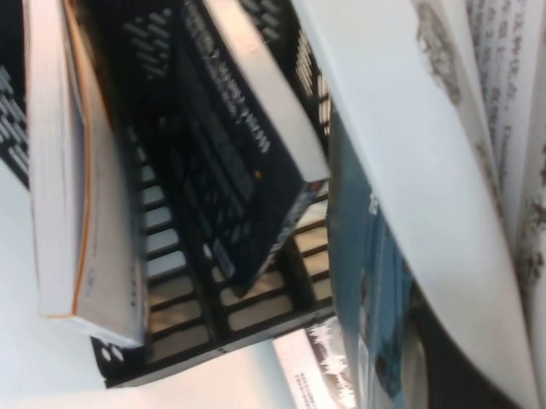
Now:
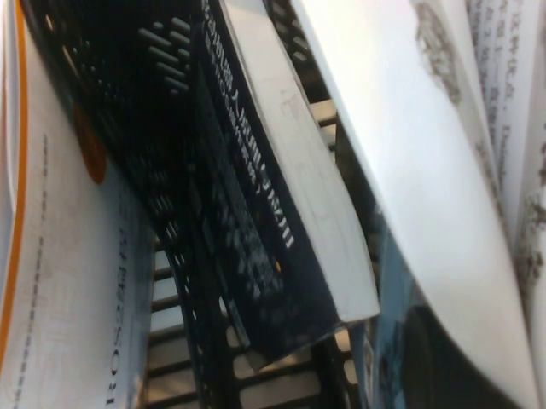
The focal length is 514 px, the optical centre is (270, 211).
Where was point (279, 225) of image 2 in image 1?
[256, 138]
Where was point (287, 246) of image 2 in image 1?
[264, 151]
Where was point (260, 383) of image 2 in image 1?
[244, 307]
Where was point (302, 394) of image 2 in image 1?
[278, 313]
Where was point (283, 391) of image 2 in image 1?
[263, 312]
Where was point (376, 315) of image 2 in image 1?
[325, 177]
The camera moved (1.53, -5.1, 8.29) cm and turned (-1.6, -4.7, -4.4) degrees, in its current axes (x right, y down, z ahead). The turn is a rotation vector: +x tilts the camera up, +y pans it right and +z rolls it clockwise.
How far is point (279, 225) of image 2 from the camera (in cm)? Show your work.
In image 1: (256, 138)
Lens distortion: small
With the camera's turn undone = (256, 138) rotated by (1.6, 4.7, 4.4) degrees = (304, 124)
Parallax in y = 124 - 225 = -101 px
Pixels from centre = 124 - 211 = -87 px
Depth = (focal length * move down - pixels from centre * move ahead) / parallax = (514 * (-5.1) - (-87) * 8.29) / (-101) = (-2621.4 - (-721.23)) / (-101) = -1900.17 / (-101) = 18.8 cm
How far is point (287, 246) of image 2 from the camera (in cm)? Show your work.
In image 1: (264, 151)
Lens distortion: small
With the camera's turn undone = (264, 151) rotated by (1.6, 4.7, 4.4) degrees = (311, 138)
Parallax in y = 138 - 246 = -108 px
Pixels from centre = 138 - 211 = -73 px
Depth = (focal length * move down - pixels from centre * move ahead) / parallax = (514 * (-5.1) - (-73) * 8.29) / (-108) = (-2621.4 - (-605.17)) / (-108) = -2016.23 / (-108) = 18.7 cm
